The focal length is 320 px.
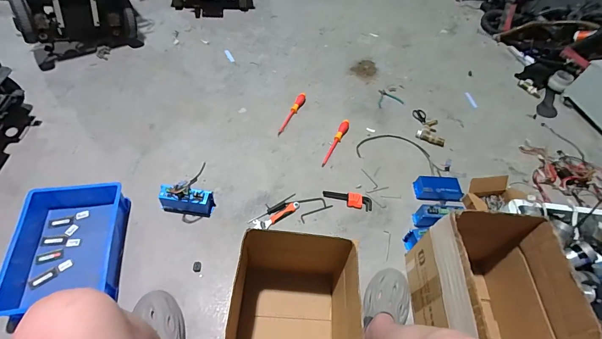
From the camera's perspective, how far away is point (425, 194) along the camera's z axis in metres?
1.134

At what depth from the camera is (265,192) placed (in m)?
1.108

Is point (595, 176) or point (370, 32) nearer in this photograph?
point (595, 176)

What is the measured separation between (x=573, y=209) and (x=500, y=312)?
14.23 inches

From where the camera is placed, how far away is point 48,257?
0.894 meters

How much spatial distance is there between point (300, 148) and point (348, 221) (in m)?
0.334

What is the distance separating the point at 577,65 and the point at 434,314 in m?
1.363

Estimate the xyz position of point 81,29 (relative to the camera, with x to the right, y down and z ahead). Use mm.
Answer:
(-954, -606, 1401)

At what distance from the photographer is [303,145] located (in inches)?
48.57

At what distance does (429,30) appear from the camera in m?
1.777

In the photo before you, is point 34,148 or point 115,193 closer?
point 115,193

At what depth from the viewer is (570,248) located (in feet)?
2.899

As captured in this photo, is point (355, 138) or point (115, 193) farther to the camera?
point (355, 138)

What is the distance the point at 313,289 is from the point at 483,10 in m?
1.860

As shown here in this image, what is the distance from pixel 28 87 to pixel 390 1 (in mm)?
1887

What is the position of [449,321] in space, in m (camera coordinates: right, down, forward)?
(0.336, 0.344, 0.731)

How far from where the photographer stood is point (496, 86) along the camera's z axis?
1506mm

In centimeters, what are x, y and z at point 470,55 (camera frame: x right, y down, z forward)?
(86.0, -57.6, 163.5)

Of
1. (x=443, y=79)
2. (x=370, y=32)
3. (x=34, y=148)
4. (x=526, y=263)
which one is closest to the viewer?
(x=526, y=263)

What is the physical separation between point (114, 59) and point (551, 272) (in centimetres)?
172.7

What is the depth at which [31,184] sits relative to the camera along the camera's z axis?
101.1cm

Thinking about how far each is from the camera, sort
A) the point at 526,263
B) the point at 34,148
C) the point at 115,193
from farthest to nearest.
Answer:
the point at 34,148
the point at 115,193
the point at 526,263

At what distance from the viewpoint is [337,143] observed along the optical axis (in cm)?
125.6
